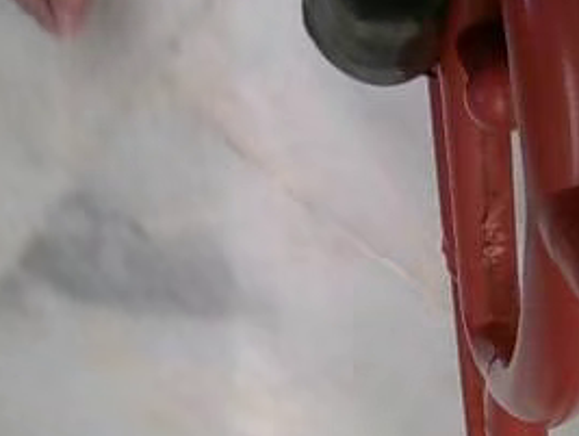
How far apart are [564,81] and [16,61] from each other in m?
0.649

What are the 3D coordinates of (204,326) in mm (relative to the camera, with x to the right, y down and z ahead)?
(-65, 84, 686)

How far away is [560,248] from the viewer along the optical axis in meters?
0.063

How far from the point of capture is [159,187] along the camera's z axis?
26.26 inches

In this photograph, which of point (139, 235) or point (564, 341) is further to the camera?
point (139, 235)

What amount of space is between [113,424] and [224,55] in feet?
1.022

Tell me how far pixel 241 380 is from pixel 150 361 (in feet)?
0.243

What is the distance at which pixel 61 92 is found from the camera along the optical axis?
660 millimetres

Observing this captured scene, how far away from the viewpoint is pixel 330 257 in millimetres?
660

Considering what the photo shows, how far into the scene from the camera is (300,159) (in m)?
0.647

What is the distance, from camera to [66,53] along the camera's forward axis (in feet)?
2.139

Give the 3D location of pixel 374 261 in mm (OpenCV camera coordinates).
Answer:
(65, 33, 656)

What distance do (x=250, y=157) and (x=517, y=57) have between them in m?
0.594

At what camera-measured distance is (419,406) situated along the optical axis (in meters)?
0.676

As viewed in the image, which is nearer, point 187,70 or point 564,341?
point 564,341

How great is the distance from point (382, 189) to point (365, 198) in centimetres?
1.5

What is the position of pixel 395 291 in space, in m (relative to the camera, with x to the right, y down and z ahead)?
(0.082, 0.056, 0.659)

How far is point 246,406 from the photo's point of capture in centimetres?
69.7

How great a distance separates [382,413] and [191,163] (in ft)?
0.803

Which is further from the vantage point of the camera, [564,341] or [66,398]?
[66,398]

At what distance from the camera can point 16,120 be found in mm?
670
